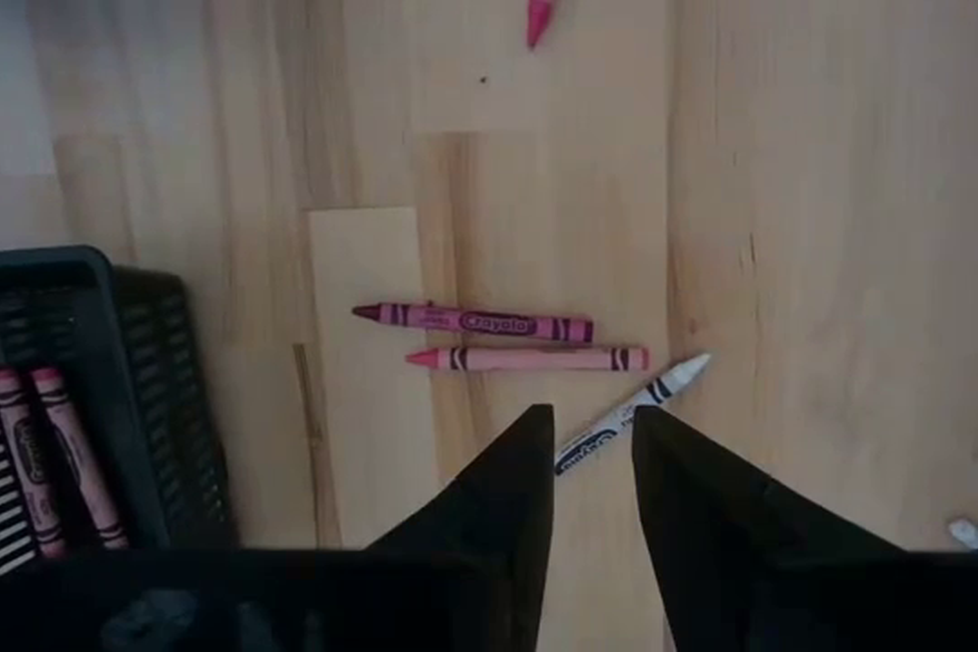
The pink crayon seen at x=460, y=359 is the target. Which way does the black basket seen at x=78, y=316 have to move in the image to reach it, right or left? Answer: right
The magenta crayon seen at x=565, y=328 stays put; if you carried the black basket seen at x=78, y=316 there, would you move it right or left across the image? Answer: right
